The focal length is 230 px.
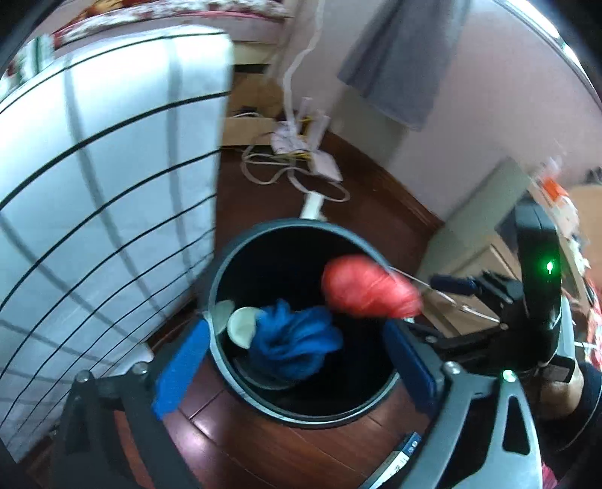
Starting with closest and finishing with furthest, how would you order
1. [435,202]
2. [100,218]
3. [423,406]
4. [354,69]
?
[423,406], [100,218], [354,69], [435,202]

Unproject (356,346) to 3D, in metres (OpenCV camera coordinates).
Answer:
(0.097, 0.140, 0.330)

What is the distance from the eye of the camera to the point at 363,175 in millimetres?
815

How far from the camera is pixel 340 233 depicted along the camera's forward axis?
0.287 metres

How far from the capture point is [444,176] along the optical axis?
631 millimetres

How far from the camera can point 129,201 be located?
0.322ft

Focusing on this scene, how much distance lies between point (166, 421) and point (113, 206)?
401 mm

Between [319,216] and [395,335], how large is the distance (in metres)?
0.490

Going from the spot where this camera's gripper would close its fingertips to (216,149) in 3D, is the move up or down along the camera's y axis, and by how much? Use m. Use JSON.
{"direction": "up", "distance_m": 0.102}

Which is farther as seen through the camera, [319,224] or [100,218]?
[319,224]

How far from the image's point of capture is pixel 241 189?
0.614 meters

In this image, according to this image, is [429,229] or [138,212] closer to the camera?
[138,212]

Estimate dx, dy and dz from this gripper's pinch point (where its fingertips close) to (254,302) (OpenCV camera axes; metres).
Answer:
(-0.072, 0.046, 0.266)

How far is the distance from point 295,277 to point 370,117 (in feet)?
2.200

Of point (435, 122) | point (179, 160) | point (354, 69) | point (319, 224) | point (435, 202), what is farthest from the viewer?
point (435, 202)

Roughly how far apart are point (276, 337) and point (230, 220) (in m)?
0.337

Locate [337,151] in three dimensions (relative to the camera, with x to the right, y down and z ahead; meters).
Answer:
(0.169, -0.414, 0.826)

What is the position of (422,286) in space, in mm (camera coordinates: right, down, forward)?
(335, 77, 534)

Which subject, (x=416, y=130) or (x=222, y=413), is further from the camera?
(x=416, y=130)

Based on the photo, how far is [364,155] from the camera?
2.566ft

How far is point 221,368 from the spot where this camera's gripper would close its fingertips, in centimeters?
9.3

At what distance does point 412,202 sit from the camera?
759 millimetres

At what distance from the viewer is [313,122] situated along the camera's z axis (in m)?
0.713

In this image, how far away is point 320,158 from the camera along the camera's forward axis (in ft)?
2.389

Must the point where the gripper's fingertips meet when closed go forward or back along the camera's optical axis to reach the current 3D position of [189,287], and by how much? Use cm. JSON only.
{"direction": "forward", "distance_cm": 10.5}

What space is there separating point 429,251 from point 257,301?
595mm

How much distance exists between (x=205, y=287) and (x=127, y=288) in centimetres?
7.9
